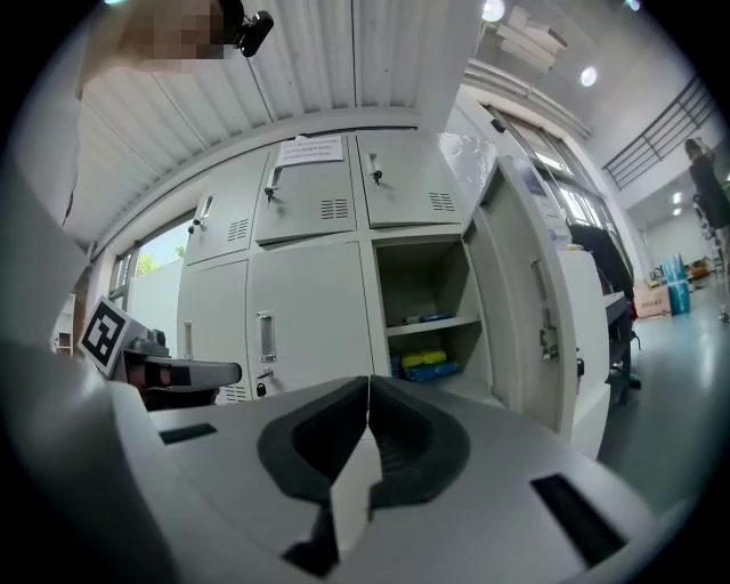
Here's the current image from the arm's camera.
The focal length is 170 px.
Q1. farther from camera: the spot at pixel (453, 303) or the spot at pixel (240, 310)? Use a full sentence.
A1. Measured from the camera, the farther of the spot at pixel (453, 303) and the spot at pixel (240, 310) is the spot at pixel (453, 303).

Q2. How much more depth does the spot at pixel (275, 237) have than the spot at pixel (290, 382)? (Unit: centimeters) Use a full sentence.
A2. From the viewpoint, the spot at pixel (275, 237) is farther than the spot at pixel (290, 382) by approximately 6.7 cm.

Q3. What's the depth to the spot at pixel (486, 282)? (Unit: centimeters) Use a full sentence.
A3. Along the camera's viewing axis, the spot at pixel (486, 282) is 33.6 cm out.

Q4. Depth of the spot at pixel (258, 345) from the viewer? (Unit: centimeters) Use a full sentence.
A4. In this image, the depth of the spot at pixel (258, 345) is roughly 33.3 cm.

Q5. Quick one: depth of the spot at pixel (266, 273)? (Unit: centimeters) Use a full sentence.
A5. Measured from the camera, the spot at pixel (266, 273) is 37.2 cm away.

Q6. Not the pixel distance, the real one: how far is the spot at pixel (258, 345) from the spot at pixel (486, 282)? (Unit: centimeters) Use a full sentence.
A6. As the crow flies, the spot at pixel (258, 345) to the spot at pixel (486, 282) is 52.2 cm.

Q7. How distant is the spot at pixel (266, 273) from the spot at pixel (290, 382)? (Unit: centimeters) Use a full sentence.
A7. The real-world distance between the spot at pixel (290, 382) and the spot at pixel (266, 273) is approximately 25.4 cm.

